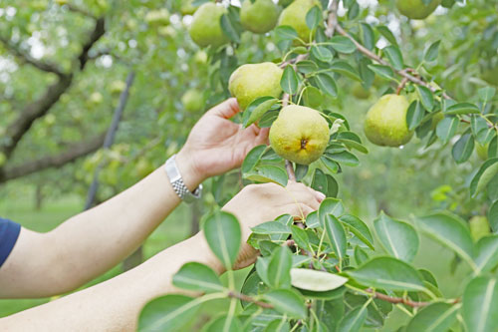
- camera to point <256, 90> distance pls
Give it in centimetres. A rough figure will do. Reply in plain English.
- Around 97 centimeters.
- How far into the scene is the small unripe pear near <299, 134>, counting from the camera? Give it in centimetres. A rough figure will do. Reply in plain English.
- Around 87 centimeters.
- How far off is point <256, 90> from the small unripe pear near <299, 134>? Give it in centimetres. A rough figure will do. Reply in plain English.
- My estimate is 12 centimeters.
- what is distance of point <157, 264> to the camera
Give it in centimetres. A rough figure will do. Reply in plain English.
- That's 81 centimeters.
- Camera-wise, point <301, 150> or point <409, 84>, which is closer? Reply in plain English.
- Point <301, 150> is nearer the lens.
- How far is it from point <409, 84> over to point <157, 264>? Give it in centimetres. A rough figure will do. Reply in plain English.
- About 44 centimeters apart.
